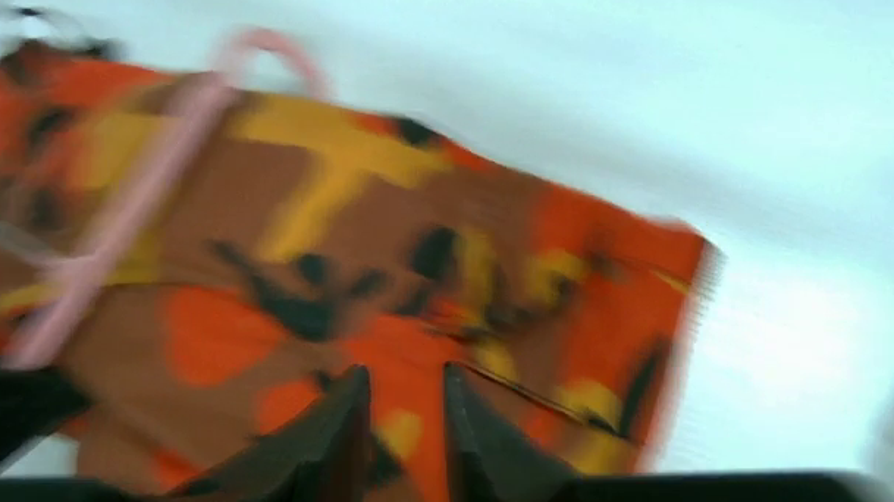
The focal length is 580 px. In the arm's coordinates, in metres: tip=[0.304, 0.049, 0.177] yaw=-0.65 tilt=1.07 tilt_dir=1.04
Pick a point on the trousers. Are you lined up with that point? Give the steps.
Trousers: pixel (395, 223)
Spot straight below the gripper: (484, 391)
Gap right in the picture ≈ -0.031 m
Gap up in the picture ≈ 0.074 m
Picture right, in the arm's axes = (cos(yaw), sin(yaw)) = (cos(-0.65), sin(-0.65)) = (0.796, -0.605)
Picture up, in the arm's axes = (-sin(yaw), cos(yaw)) = (0.605, 0.796)
Move = gap right × picture right + gap up × picture up = -0.031 × (0.796, -0.605) + 0.074 × (0.605, 0.796) = (0.020, 0.078) m
New position = tip + move = (0.304, 0.049) + (0.020, 0.078) = (0.324, 0.127) m
Length of the move = √(0.020² + 0.078²) = 0.081 m
Lined up (within 0.02 m)? 0.081 ≥ 0.02, so no
